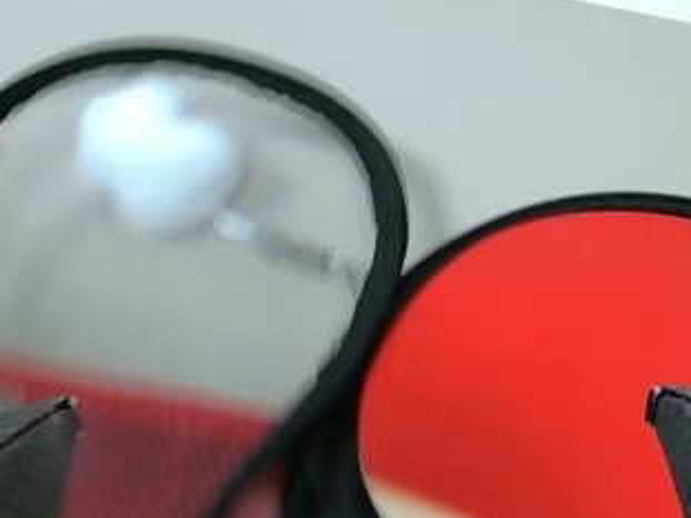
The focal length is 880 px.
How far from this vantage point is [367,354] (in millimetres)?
271

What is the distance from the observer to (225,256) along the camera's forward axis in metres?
0.346

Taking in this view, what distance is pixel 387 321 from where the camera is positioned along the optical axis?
0.281m

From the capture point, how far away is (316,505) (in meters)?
0.238

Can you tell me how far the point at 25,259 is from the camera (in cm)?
34.8

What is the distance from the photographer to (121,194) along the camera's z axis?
32.1 cm
